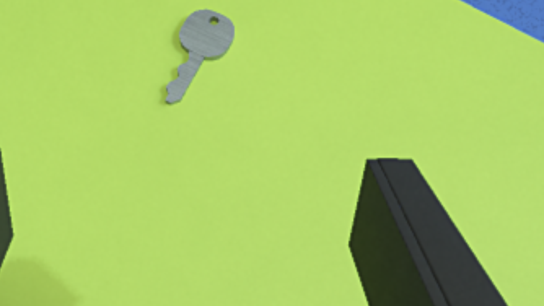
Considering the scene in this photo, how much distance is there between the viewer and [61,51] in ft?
0.755

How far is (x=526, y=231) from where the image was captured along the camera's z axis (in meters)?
0.224

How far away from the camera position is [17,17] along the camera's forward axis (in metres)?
0.234

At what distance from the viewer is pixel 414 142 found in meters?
0.232

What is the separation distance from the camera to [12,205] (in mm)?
206

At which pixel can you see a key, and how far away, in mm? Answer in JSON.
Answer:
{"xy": [199, 48], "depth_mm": 233}

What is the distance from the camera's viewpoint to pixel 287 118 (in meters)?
0.230

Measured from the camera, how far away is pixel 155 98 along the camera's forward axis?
0.227m

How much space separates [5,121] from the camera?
8.55 inches
